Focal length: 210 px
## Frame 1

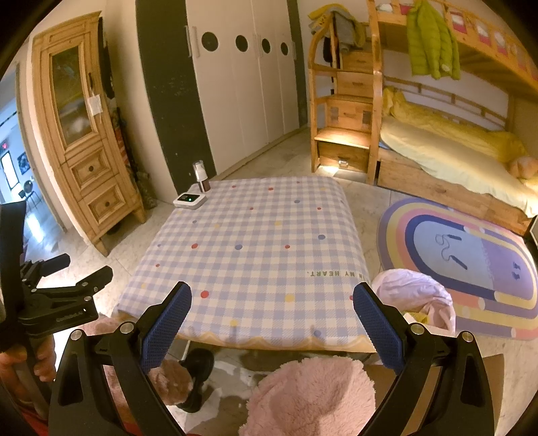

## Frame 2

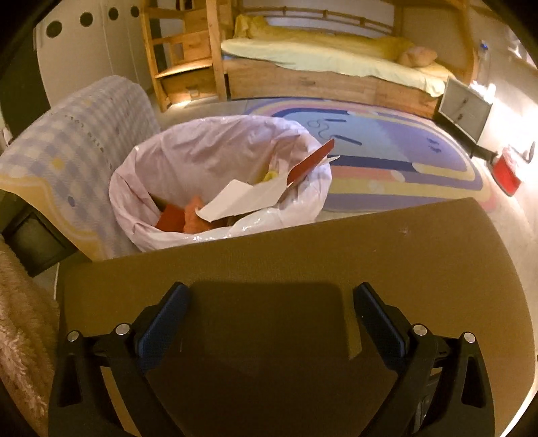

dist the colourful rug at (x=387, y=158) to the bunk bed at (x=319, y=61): 71.9 centimetres.
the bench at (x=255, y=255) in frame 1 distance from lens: 38.0 centimetres.
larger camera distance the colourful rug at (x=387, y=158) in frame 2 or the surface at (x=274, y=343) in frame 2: The colourful rug at (x=387, y=158) in frame 2.
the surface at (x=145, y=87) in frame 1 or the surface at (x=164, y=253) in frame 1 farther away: The surface at (x=145, y=87) in frame 1.
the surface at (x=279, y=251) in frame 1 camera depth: 38.1 centimetres.
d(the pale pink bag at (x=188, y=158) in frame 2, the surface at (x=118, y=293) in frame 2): 27.8 centimetres.
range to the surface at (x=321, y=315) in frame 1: 27.5 centimetres.
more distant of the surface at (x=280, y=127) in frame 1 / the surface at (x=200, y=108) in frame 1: The surface at (x=280, y=127) in frame 1.
